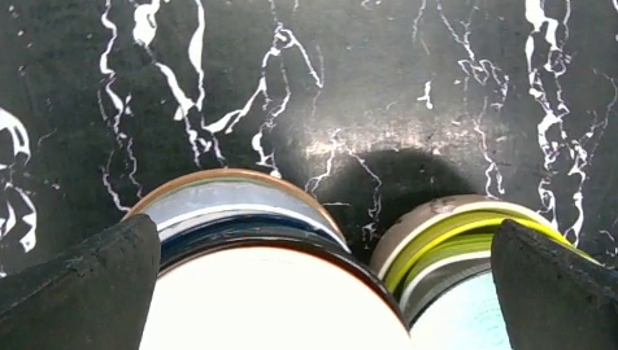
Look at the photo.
- How far is it from the spot at pixel (79, 211) over to the spot at pixel (606, 93)? Answer in cm.
- 32.2cm
- Distance, the spot at pixel (208, 31) to the spot at pixel (109, 258)? Answer in cm.
- 20.4cm
- Tell me how far into the scene the spot at pixel (383, 33) sits, measured from the camera. Answer in cm.
- 31.2cm
- Camera-to-spot at pixel (320, 145) range? Answer in cm.
- 32.4cm
